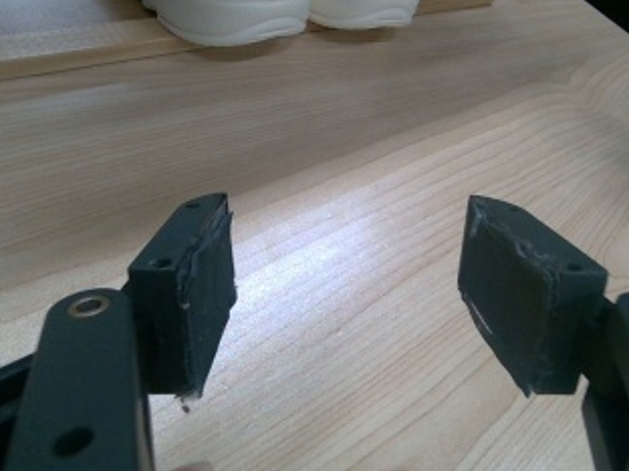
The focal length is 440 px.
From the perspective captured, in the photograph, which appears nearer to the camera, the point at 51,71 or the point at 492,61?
the point at 51,71

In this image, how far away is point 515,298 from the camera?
8.7cm

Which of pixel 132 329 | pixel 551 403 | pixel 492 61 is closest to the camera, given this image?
pixel 132 329

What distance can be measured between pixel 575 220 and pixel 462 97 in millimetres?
110

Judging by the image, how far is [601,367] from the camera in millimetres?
73

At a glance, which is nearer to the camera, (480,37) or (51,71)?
(51,71)

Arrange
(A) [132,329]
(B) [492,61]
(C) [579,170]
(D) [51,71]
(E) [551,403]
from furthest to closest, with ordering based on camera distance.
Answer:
(B) [492,61], (C) [579,170], (D) [51,71], (E) [551,403], (A) [132,329]

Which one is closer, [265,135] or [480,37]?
[265,135]

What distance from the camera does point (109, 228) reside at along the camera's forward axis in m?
0.175

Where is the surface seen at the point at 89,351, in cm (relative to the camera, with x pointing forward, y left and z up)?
(6.3, 3.2, -1.7)

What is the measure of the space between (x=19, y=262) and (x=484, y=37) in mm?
365

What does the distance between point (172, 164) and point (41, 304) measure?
80 mm

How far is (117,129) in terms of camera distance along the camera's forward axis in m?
0.203

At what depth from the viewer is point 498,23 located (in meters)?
0.383

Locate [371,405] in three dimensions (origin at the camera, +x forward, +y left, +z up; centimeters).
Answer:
(16.5, -2.2, -6.4)

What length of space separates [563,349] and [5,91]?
0.773 feet

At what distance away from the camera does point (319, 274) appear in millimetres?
190

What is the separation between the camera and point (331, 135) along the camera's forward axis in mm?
240

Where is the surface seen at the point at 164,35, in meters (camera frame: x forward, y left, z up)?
(0.236, 0.081, 0.109)

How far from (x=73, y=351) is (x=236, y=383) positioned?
10.0 cm

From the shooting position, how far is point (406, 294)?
196 millimetres

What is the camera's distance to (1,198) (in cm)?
16.9

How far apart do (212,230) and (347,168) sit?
14.7 centimetres
